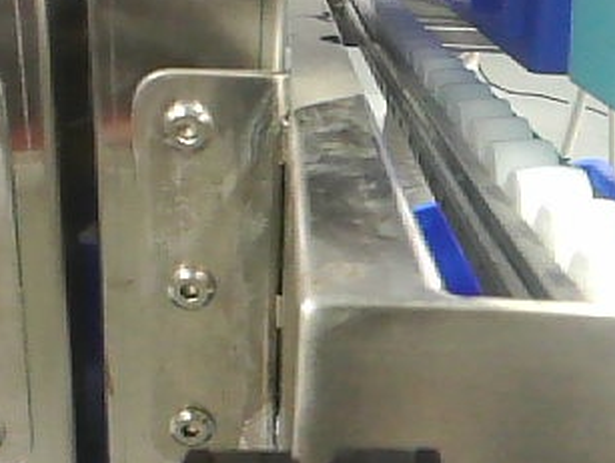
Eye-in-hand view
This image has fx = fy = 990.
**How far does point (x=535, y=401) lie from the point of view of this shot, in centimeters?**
15.6 centimeters

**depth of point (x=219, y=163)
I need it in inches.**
10.4 inches

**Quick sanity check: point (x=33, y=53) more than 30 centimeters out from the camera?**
No

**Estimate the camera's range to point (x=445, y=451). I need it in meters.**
0.156 meters

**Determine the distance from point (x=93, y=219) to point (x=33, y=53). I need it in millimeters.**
51 millimeters

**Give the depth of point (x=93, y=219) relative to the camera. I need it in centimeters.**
27.6 centimeters

